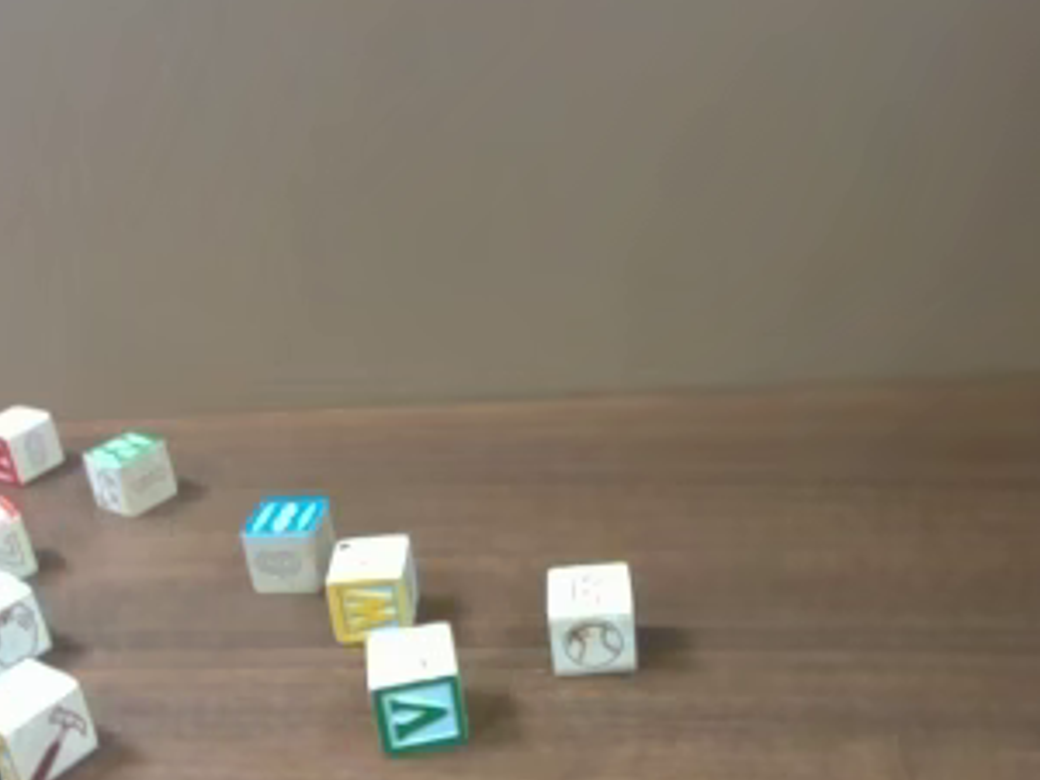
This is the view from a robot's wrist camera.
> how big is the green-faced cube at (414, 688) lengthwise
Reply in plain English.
About 40 mm, I think.
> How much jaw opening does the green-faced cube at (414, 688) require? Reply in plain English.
Approximately 28 mm.
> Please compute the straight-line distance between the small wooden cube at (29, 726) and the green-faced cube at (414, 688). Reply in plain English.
That's roughly 127 mm.
